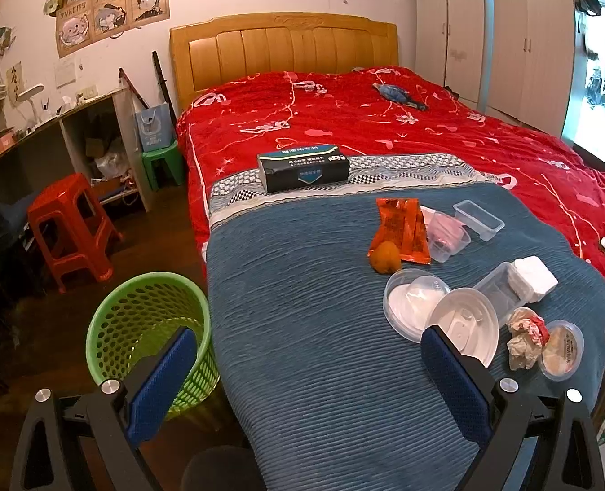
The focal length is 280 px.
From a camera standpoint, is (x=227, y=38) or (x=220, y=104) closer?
(x=220, y=104)

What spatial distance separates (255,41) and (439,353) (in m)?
2.000

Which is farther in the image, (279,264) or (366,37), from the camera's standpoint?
(366,37)

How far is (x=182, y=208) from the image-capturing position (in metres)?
1.502

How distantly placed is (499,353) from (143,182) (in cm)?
180.1

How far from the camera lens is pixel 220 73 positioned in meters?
1.501

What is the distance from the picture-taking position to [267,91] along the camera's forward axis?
1.352 meters

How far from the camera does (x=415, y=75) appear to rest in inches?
61.91

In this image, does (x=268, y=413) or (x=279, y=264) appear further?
(x=279, y=264)

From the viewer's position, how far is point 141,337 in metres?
0.550

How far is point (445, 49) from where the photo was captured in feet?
5.400

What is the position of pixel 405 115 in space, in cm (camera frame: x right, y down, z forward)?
(46.4, -59.0, 109.1)

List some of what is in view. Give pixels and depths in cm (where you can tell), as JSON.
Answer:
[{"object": "desk", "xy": [47, 133]}, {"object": "red stool", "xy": [72, 225], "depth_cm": 88.2}, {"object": "dark tissue box", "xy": [302, 168], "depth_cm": 52.2}, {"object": "green mesh basket", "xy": [150, 332]}, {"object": "red quilt", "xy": [397, 124], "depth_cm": 88.5}]

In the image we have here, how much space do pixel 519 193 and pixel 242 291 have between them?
0.679 metres

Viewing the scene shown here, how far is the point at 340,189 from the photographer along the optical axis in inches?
21.17

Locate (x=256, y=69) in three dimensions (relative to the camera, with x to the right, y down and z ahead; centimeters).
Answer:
(-31.1, -118.8, 157.4)

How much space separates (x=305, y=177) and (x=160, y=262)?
0.929 meters

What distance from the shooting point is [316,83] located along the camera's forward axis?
1453 mm
